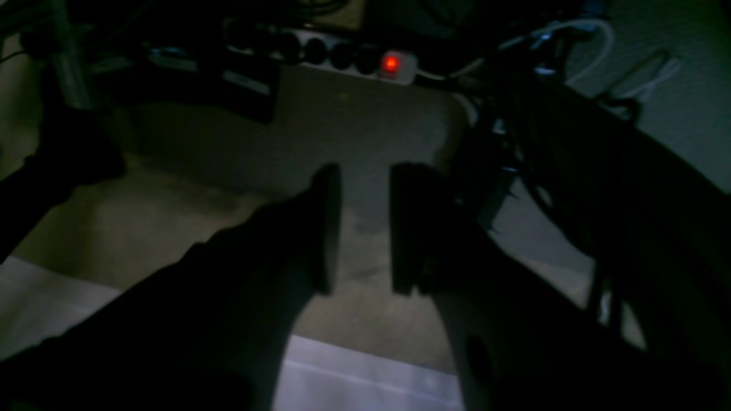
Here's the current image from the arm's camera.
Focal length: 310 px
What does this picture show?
A dimly lit view past two dark gripper fingers shows a floor-like surface with a power strip, cables and other dark objects around it.

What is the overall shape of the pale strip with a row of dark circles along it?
Long and narrow

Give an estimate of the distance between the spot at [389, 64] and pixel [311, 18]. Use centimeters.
15.8

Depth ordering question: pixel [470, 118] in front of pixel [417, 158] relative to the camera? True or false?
true

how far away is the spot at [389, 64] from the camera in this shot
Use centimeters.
44.3

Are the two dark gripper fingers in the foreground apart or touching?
The two fingers are apart, with a gap between them.

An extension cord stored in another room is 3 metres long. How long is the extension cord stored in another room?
It is 3 metres long.

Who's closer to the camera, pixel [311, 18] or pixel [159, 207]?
pixel [311, 18]

